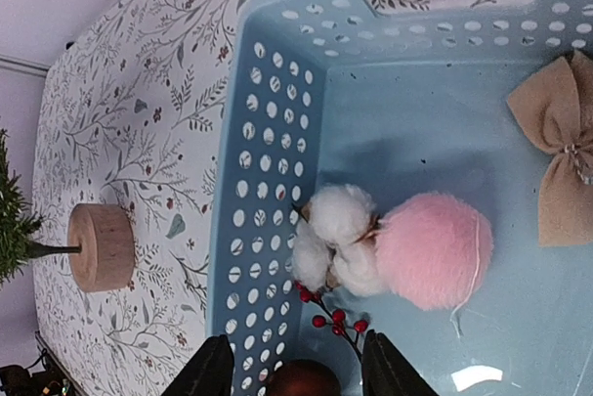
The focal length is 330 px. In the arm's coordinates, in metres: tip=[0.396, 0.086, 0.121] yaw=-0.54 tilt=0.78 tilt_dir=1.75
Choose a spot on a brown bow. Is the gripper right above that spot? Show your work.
Brown bow: at (555, 106)
Going straight down, the gripper lands at: (386, 292)
Offset right in the picture ≈ 0.099 m
Offset up in the picture ≈ 0.092 m
Picture right, in the arm's axes = (cos(yaw), sin(yaw)) = (cos(-0.54), sin(-0.54)) = (0.858, -0.514)
Picture up, in the arm's axes = (-sin(yaw), cos(yaw)) = (0.514, 0.858)
Move = offset right · picture right + offset up · picture up = 0.099 · (0.858, -0.514) + 0.092 · (0.514, 0.858) = (0.132, 0.028) m
Target = tip + move = (0.396, 0.086) + (0.132, 0.028) = (0.528, 0.114) m
Distance to move = √(0.132² + 0.028²) = 0.135 m
Lined up (within 0.02 m)? 0.135 ≥ 0.02, so no
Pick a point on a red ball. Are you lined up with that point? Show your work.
Red ball: at (318, 319)
Going straight down, the gripper lands at: (386, 292)
Offset right in the picture ≈ -0.048 m
Offset up in the picture ≈ -0.024 m
Picture right, in the arm's axes = (cos(yaw), sin(yaw)) = (cos(-0.54), sin(-0.54)) = (0.858, -0.514)
Picture up, in the arm's axes = (-sin(yaw), cos(yaw)) = (0.514, 0.858)
Move = offset right · picture right + offset up · picture up = -0.048 · (0.858, -0.514) + (-0.024) · (0.514, 0.858) = (-0.054, 0.004) m
Target = tip + move = (0.396, 0.086) + (-0.054, 0.004) = (0.342, 0.090) m
Distance to move = √((-0.054)² + 0.004²) = 0.054 m
Lined up (within 0.02 m)? 0.054 ≥ 0.02, so no
